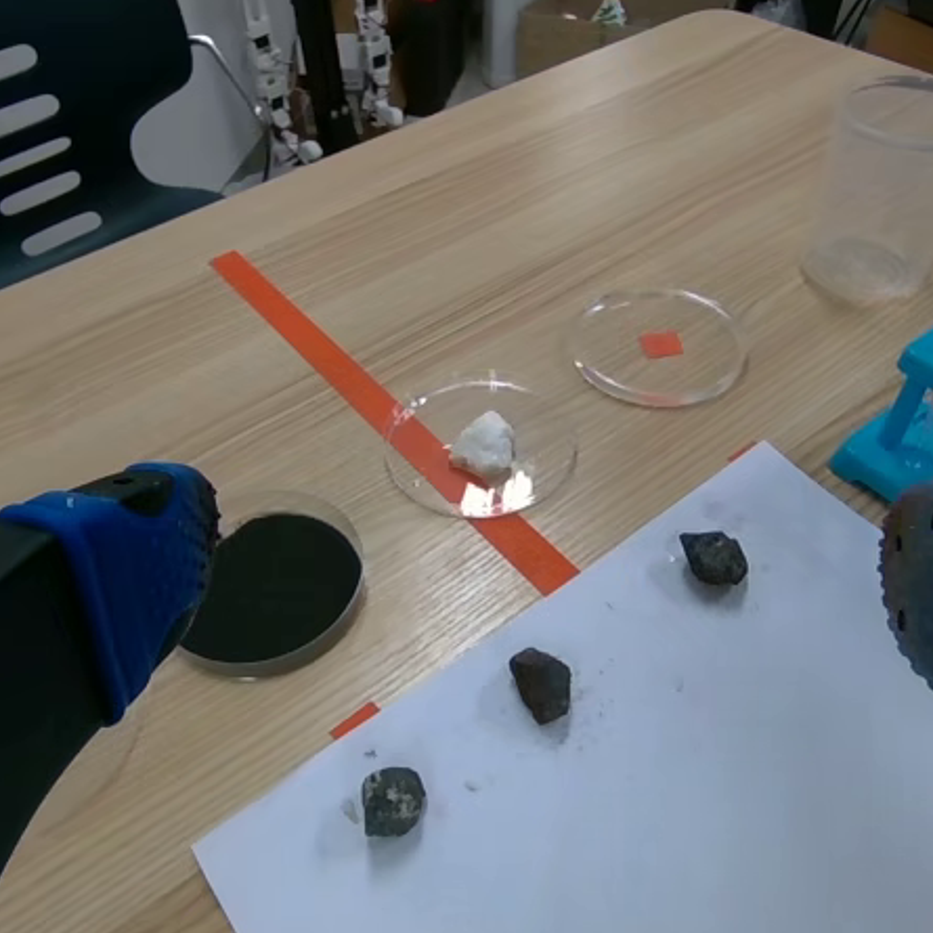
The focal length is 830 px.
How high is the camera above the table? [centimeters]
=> about 28.8 cm
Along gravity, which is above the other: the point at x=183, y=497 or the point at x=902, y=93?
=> the point at x=183, y=497
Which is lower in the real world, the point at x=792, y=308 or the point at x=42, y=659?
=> the point at x=792, y=308
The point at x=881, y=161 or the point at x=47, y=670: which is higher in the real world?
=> the point at x=47, y=670
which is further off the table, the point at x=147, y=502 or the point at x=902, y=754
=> the point at x=147, y=502
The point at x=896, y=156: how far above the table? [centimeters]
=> about 8.1 cm
